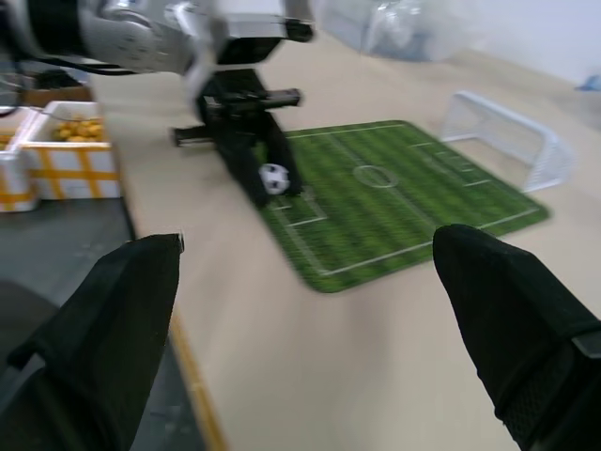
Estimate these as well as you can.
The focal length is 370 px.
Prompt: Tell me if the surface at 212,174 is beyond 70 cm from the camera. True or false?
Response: false

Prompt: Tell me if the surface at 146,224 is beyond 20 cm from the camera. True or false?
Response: true

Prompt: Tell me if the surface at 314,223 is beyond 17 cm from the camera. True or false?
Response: true

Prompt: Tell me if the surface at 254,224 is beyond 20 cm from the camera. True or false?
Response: true

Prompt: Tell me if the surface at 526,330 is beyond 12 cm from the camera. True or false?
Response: false

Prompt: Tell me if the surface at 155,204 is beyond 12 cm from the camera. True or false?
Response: true

